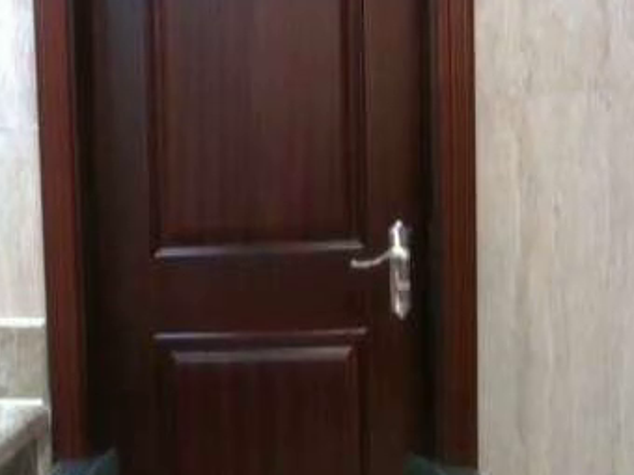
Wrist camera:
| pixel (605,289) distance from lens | 48 inches. |
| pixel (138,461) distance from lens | 49 inches. |
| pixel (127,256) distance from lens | 49 inches. |
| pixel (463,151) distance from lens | 46 inches. |
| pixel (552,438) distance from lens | 47 inches. |
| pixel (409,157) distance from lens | 51 inches. |
